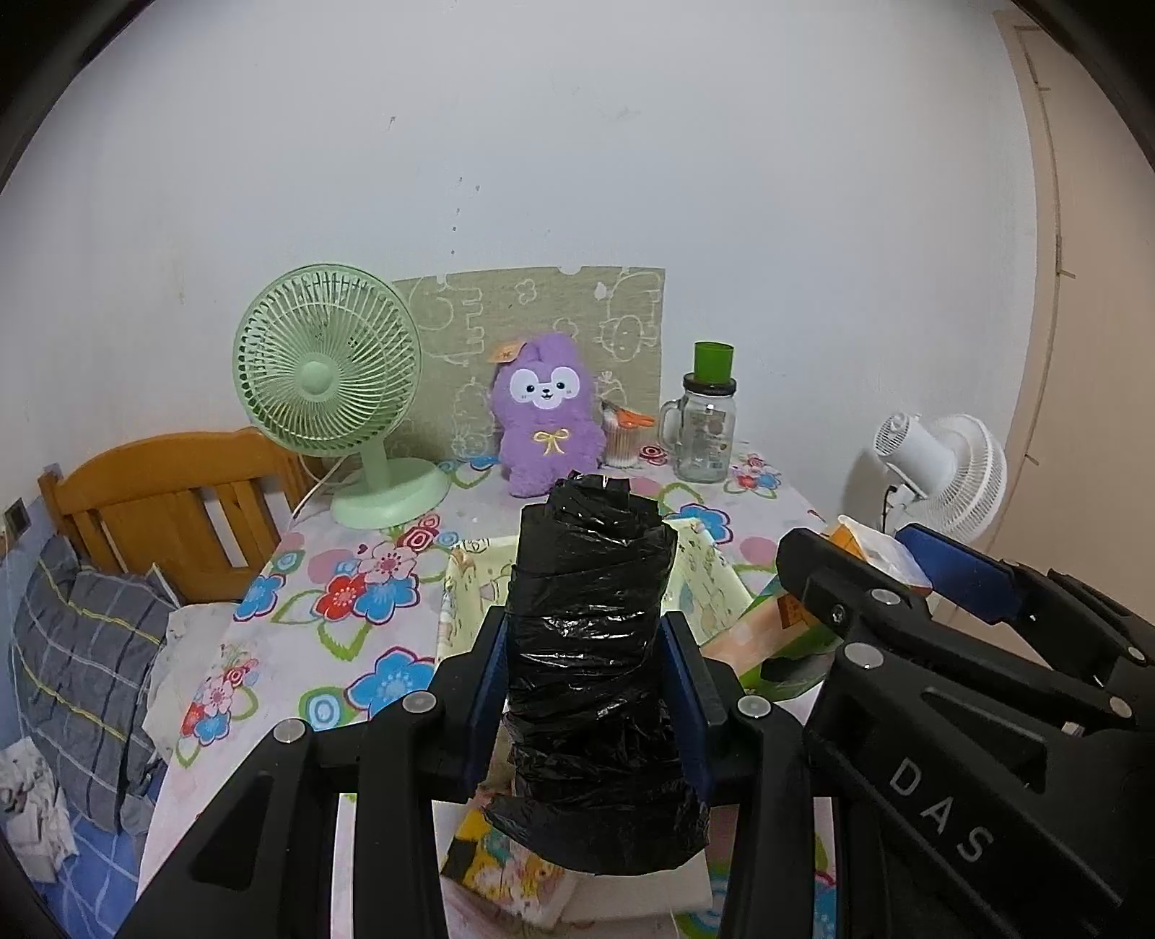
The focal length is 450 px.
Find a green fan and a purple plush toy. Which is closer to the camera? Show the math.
Green fan: at (326, 350), depth ≈ 36.5 cm
Purple plush toy: at (543, 396), depth ≈ 56.3 cm
Compare the depths: 36.5 < 56.3
Answer: green fan
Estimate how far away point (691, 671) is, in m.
0.08
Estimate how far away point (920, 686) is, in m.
0.05
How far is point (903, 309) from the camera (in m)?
0.65
